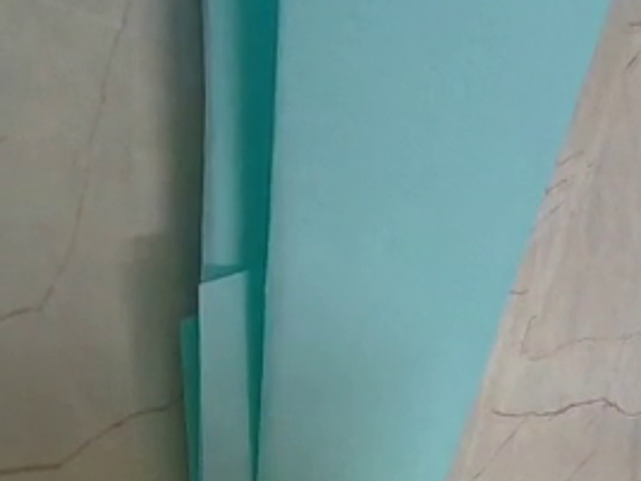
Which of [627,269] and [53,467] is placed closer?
[53,467]

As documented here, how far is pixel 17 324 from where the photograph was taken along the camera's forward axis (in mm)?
65

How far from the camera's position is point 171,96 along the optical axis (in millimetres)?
72

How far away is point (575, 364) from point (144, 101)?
74 mm

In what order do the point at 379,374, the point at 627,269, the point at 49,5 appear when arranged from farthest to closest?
the point at 627,269 > the point at 379,374 > the point at 49,5

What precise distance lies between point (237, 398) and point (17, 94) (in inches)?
1.19

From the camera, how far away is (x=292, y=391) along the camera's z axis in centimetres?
8.1

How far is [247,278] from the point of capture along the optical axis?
0.077 meters

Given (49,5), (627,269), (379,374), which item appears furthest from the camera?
(627,269)

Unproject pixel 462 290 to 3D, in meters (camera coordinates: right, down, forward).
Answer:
(0.015, 0.005, 0.095)

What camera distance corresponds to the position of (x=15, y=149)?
2.52 inches

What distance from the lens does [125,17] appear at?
2.70 inches

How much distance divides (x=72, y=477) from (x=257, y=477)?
0.056 feet

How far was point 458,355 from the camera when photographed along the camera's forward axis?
0.317 ft

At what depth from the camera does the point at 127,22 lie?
6.9 centimetres

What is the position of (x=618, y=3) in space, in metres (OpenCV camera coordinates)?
(0.037, -0.029, 0.117)

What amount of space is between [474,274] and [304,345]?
0.023 metres

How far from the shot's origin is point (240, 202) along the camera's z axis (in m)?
0.076

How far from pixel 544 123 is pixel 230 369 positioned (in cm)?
4.7

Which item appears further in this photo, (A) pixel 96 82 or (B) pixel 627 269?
(B) pixel 627 269

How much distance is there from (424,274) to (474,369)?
15mm

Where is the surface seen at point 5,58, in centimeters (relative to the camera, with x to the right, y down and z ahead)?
(-2.1, -1.2, 6.3)
